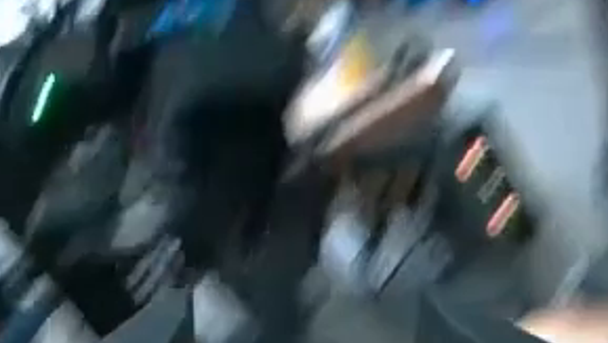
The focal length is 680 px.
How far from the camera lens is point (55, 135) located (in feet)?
1.125

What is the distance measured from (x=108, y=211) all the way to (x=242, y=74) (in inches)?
3.76

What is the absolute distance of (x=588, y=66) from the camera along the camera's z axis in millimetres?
3477

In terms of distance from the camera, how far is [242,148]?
295 mm

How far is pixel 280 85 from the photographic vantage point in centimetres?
28.6

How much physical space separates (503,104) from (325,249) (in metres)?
3.502

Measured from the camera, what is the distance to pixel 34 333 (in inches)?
128.65

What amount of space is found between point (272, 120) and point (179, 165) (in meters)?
0.044

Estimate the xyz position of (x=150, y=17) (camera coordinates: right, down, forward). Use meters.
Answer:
(-0.075, -0.074, 0.329)

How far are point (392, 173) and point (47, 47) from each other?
18.7 centimetres

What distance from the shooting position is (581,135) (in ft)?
9.320

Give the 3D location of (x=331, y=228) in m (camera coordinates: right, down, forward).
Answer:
(0.012, 0.026, 0.318)

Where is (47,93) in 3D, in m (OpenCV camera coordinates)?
(-0.129, -0.039, 0.334)

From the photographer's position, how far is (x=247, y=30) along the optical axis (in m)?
0.287

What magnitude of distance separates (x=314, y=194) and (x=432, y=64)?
1568 millimetres

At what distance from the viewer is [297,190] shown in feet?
0.963

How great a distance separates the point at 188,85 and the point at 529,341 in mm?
217

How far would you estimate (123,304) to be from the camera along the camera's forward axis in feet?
1.256
